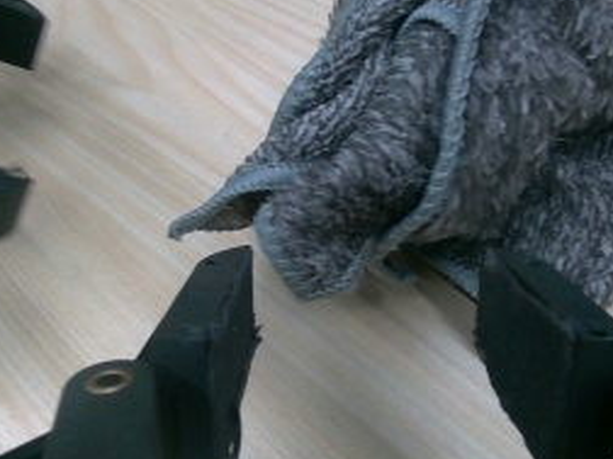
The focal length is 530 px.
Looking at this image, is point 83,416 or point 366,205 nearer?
point 83,416

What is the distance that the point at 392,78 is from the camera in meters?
0.114

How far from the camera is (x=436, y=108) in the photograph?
11.2cm

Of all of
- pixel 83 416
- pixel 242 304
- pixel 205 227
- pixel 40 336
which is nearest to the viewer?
pixel 83 416

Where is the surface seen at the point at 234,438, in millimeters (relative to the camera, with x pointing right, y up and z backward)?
(-11, -32, -81)

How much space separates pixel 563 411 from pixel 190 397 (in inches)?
2.00

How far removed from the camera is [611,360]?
2.65 inches

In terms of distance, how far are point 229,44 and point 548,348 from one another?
18.5 cm

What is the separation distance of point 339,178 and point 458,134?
2.6 centimetres

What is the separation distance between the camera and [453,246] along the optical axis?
151mm

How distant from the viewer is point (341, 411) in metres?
0.141

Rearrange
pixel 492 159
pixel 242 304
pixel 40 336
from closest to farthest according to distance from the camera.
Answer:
pixel 242 304
pixel 492 159
pixel 40 336

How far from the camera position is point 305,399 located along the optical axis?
5.67 inches

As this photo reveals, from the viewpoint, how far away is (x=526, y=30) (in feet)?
0.373

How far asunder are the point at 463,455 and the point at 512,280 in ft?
0.226

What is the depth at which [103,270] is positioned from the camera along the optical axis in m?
0.171

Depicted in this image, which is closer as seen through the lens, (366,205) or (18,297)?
(366,205)

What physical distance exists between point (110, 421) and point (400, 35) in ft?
0.314

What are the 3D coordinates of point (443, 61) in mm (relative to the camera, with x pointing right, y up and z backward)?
(29, 35, -112)

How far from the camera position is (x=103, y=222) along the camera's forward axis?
0.594 ft

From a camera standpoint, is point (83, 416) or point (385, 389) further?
point (385, 389)

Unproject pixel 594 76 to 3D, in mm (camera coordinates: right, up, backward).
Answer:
(66, 35, -120)
